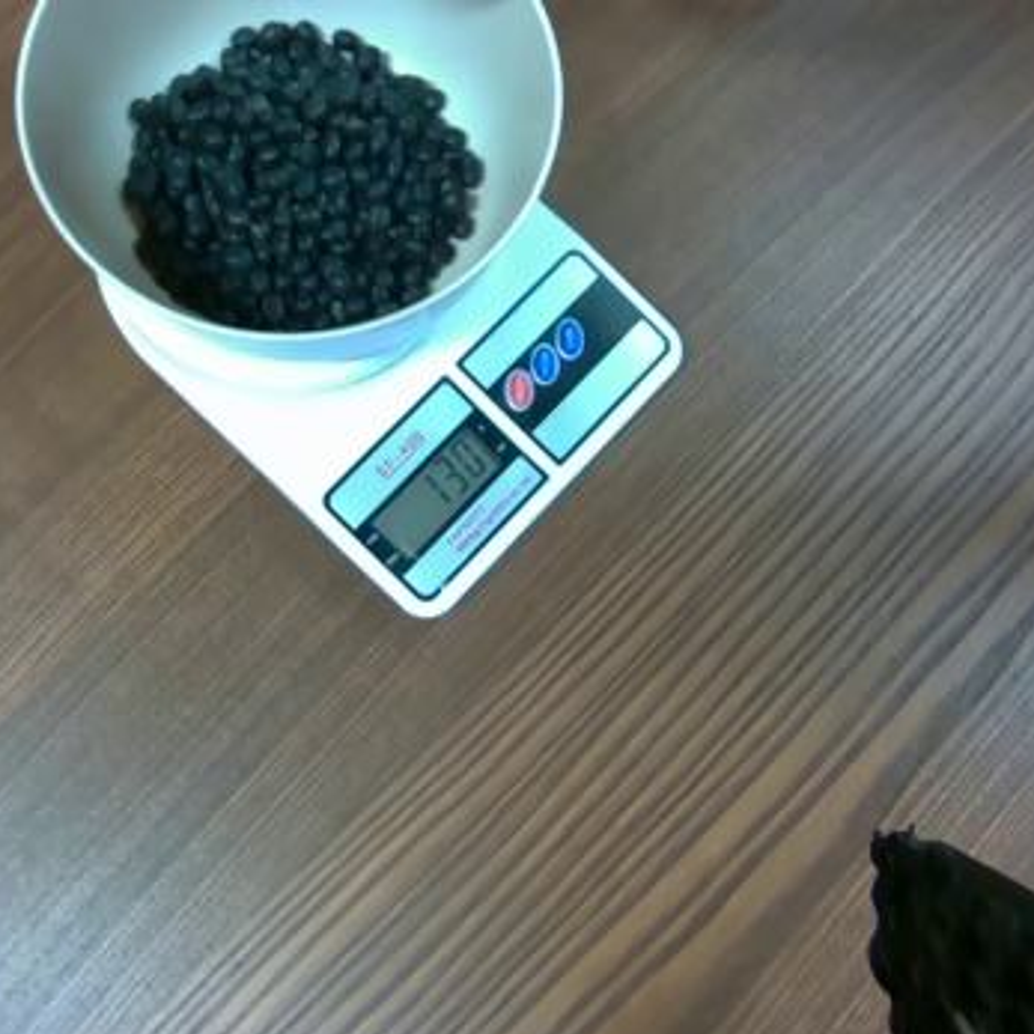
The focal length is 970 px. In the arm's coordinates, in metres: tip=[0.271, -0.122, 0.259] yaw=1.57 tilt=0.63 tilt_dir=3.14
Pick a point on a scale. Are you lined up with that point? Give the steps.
Scale: pixel (424, 445)
Spot straight below the gripper: (434, 756)
Gap right in the image ≈ -0.006 m
Gap up in the image ≈ 0.114 m
Image right, in the arm's axes = (cos(yaw), sin(yaw)) = (cos(1.57), sin(1.57)) = (0.001, 1.000)
Image up, in the arm's axes = (-sin(yaw), cos(yaw)) = (-1.000, 0.001)
Move = gap right × image right + gap up × image up = -0.006 × (0.001, 1.000) + 0.114 × (-1.000, 0.001) = (-0.114, -0.006) m
Goal = tip + move = (0.271, -0.122) + (-0.114, -0.006) = (0.157, -0.128) m
Distance to move = √((-0.114)² + (-0.006)²) = 0.114 m
Lined up (within 0.02 m)? 0.114 ≥ 0.02, so no
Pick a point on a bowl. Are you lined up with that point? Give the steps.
Bowl: pixel (105, 46)
Spot straight below the gripper: (434, 756)
Gap right in the image ≈ -0.114 m
Gap up in the image ≈ 0.234 m
Image right, in the arm's axes = (cos(yaw), sin(yaw)) = (cos(1.57), sin(1.57)) = (0.001, 1.000)
Image up, in the arm's axes = (-sin(yaw), cos(yaw)) = (-1.000, 0.001)
Move = gap right × image right + gap up × image up = -0.114 × (0.001, 1.000) + 0.234 × (-1.000, 0.001) = (-0.234, -0.114) m
Goal = tip + move = (0.271, -0.122) + (-0.234, -0.114) = (0.037, -0.236) m
Distance to move = √((-0.234)² + (-0.114)²) = 0.260 m
Lined up (within 0.02 m)? 0.260 ≥ 0.02, so no
